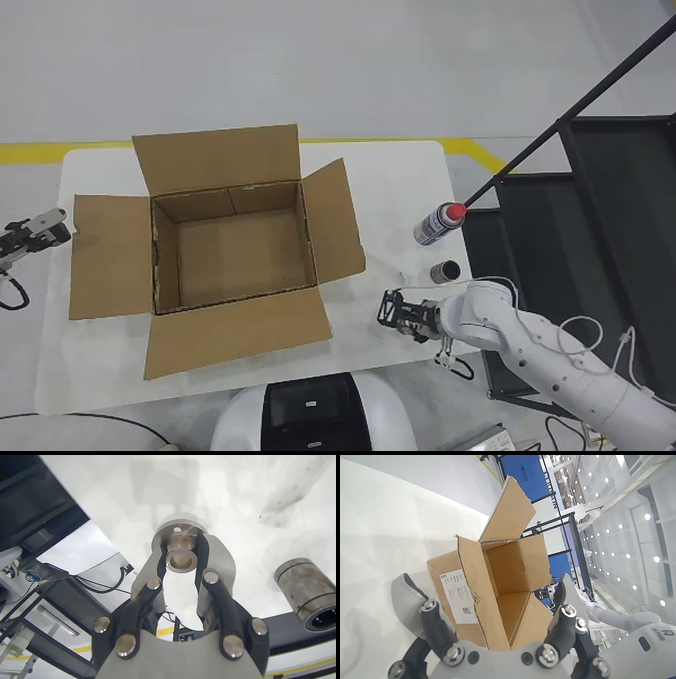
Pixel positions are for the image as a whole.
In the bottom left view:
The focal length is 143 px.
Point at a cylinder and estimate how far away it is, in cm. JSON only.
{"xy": [315, 591], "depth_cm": 13.4}
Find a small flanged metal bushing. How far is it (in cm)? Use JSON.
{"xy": [180, 551], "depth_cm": 12.2}
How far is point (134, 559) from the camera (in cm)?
19.9
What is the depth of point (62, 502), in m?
0.47
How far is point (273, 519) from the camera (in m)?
0.15
